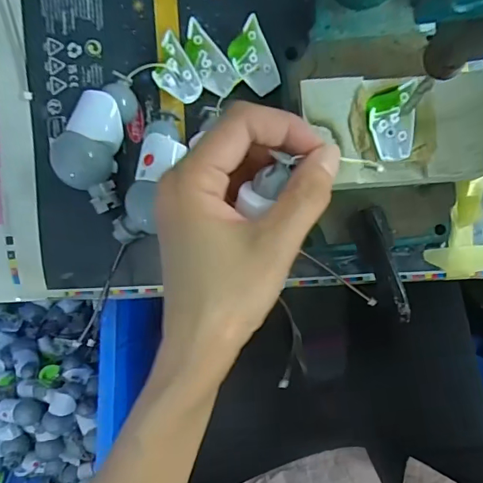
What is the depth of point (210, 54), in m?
0.286
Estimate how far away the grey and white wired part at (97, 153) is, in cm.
29.0
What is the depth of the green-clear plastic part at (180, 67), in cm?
28.5
